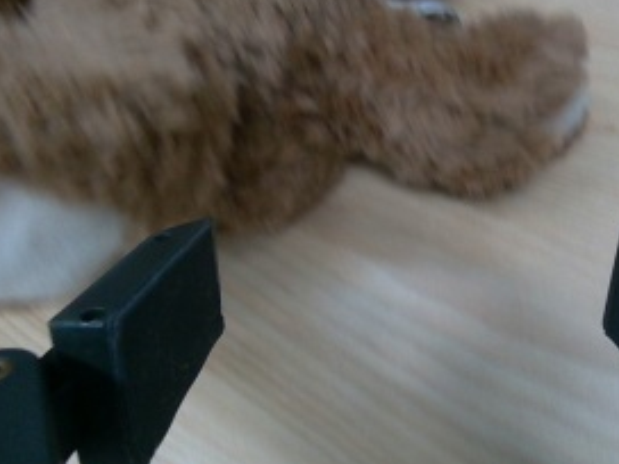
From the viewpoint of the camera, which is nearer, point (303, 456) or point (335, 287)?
point (303, 456)

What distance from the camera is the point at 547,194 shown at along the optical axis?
198 millimetres

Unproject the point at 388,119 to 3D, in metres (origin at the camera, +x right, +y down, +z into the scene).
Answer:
(0.033, -0.047, 0.205)

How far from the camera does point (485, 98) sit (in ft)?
0.641

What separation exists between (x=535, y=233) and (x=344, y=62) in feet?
0.347

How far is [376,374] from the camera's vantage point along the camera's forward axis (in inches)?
6.86

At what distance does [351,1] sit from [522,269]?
0.428ft

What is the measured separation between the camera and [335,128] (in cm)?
21.4

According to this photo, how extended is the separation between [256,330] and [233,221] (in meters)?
0.048

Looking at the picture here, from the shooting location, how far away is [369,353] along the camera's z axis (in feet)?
0.585

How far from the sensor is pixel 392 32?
20.7 centimetres

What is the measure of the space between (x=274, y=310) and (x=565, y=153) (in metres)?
0.142

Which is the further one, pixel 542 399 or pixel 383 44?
pixel 383 44

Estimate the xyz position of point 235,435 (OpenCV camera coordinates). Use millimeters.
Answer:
(-25, 70, 173)

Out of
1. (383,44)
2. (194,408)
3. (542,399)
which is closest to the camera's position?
(542,399)

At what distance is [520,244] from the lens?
18.9 centimetres

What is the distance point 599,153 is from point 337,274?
12.6 centimetres

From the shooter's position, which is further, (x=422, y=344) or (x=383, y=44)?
(x=383, y=44)

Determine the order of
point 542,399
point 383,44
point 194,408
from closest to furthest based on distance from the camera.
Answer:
1. point 542,399
2. point 194,408
3. point 383,44

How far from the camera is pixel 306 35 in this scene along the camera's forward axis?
195 mm

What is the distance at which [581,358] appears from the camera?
6.40 inches

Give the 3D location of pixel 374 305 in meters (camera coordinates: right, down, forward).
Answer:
(0.025, 0.028, 0.188)

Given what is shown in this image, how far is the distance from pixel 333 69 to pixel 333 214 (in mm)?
61
